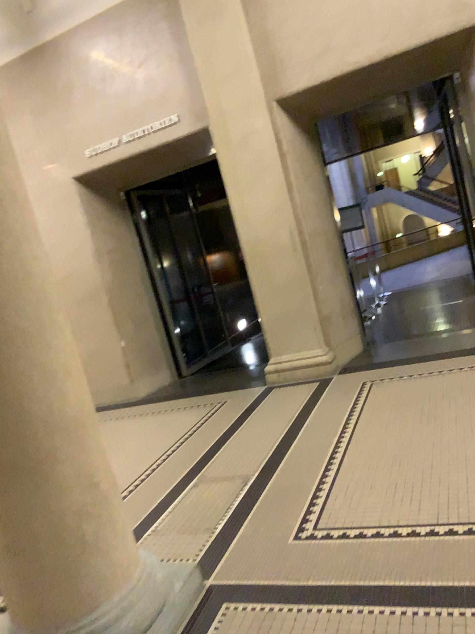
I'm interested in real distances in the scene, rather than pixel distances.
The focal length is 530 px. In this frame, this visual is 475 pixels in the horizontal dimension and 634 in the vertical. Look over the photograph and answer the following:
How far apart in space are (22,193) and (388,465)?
236cm

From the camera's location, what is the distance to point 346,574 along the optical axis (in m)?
2.18

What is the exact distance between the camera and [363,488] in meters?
2.84

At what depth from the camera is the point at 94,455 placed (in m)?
2.06

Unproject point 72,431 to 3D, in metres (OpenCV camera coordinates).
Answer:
(-0.61, 0.45, 1.98)

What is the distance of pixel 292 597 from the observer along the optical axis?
2.13 m

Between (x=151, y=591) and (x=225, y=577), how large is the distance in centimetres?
41

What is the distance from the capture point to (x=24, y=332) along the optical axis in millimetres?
1887

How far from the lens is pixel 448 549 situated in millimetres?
2172

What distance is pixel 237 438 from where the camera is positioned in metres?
4.08

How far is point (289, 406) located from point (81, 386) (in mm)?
2735

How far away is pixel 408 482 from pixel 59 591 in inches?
69.0

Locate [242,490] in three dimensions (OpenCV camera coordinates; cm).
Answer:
(4, 108, 319)

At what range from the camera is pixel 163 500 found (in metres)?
3.30

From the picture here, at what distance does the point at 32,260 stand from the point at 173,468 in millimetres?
2310

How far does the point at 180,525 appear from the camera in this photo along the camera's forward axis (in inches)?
116

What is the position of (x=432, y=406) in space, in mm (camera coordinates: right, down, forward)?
(1371, 669, 3689)

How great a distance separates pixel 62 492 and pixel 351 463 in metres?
1.83
